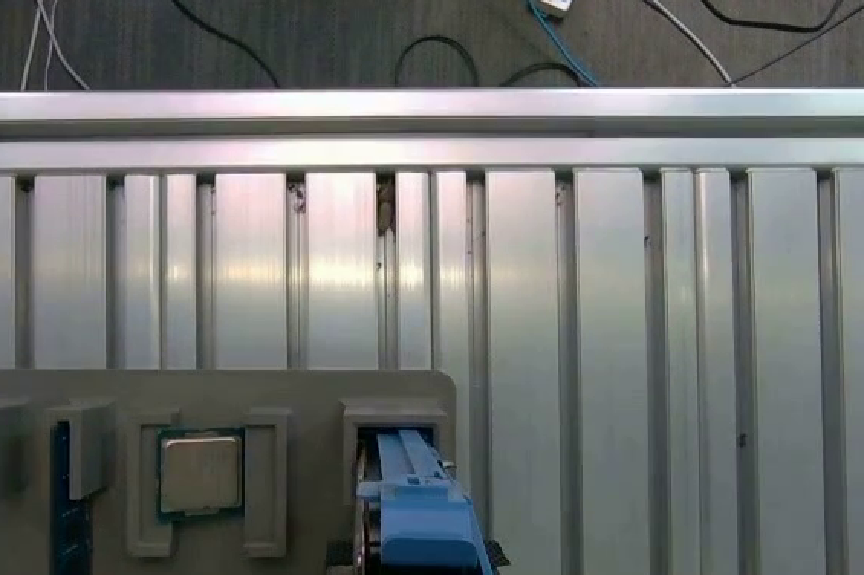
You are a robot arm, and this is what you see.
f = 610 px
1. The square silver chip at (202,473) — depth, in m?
Roughly 0.248 m.
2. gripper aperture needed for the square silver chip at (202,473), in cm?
Roughly 3.2 cm.
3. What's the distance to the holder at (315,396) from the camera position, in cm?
Roughly 25.7 cm.
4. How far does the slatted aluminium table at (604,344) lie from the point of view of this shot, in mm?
Roughly 270 mm.
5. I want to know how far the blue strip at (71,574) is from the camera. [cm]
Roughly 24.0 cm.
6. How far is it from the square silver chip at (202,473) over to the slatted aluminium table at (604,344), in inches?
Roughly 7.2 in.
